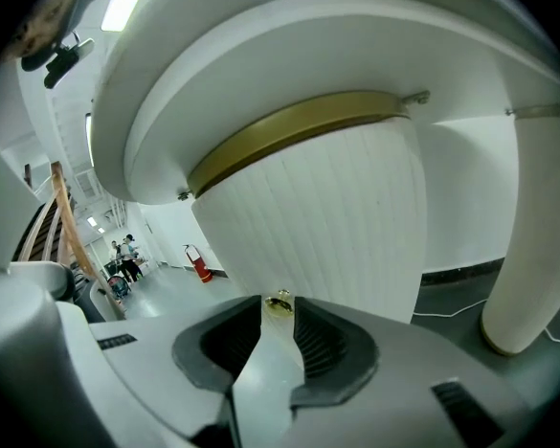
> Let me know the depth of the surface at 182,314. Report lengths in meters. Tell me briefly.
Along the camera's viewing axis, the surface at 182,314 is 1.05 m out.
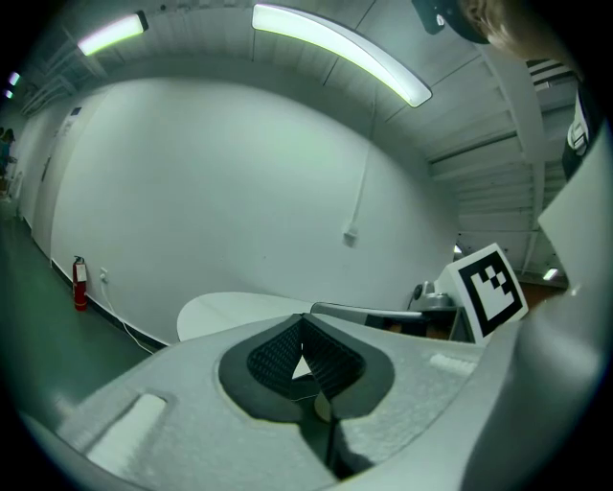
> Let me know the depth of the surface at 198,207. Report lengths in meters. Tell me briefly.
Along the camera's viewing axis, the surface at 198,207 is 0.74 m out.
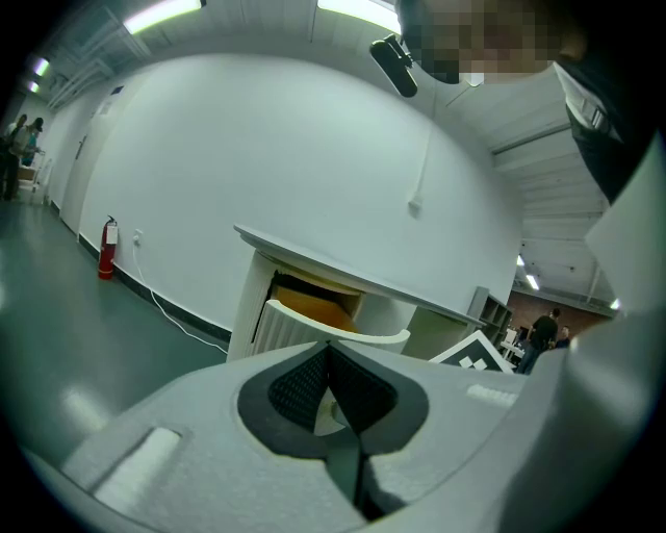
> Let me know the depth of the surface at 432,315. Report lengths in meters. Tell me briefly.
Along the camera's viewing axis, the surface at 432,315 is 0.64 m out.
